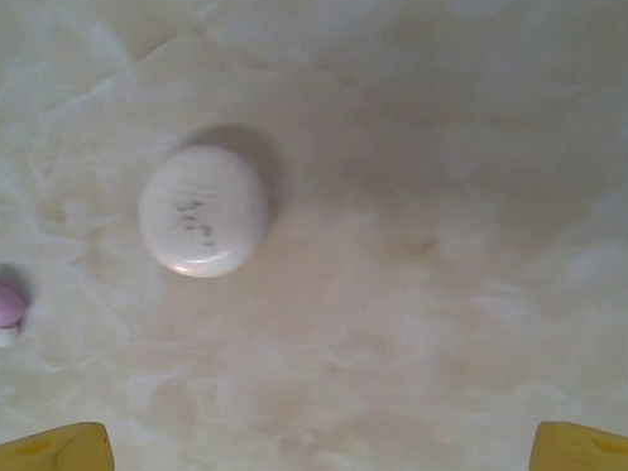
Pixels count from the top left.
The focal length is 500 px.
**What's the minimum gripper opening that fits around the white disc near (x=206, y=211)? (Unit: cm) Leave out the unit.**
4.9

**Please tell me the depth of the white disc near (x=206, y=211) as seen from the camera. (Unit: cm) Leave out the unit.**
18.4

